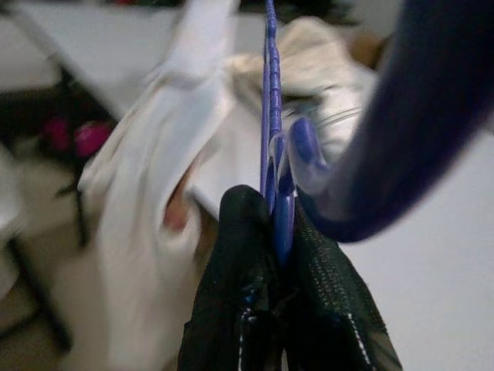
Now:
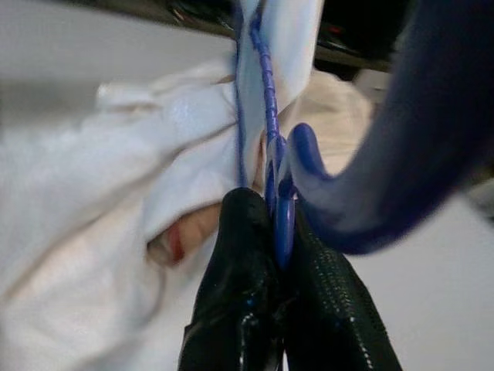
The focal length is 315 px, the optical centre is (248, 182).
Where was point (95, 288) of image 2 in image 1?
[210, 165]
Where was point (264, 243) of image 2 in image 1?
on the gripper
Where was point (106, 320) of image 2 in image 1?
[227, 179]
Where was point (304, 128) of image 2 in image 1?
on the gripper
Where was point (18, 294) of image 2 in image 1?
[168, 172]
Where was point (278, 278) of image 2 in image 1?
on the gripper
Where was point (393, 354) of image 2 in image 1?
on the gripper
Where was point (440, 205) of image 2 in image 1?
on the gripper
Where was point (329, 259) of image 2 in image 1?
on the gripper
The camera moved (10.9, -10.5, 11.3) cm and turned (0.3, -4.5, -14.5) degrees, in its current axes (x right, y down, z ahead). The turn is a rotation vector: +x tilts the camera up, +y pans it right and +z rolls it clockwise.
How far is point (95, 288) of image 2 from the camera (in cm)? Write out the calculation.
Same point in image 1: (210, 165)
Lens distortion: small
Corrected for the turn = (210, 165) rotated by (-0.3, 4.5, 14.5) degrees = (240, 161)
Disparity in x = 240 - 95 = 145 px
Pixels from centre = 240 - 248 = -8 px
Depth = (focal length * move right - pixels from centre * move ahead) / disparity = (315 * 10.9 - (-8) * 11.3) / 145 = (3433.5 - (-90.4)) / 145 = 3523.9 / 145 = 24.3 cm
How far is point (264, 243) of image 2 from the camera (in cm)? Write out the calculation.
Same point in image 1: it moves with the camera, so can't triangulate
Estimated depth ≈ 6.7 cm
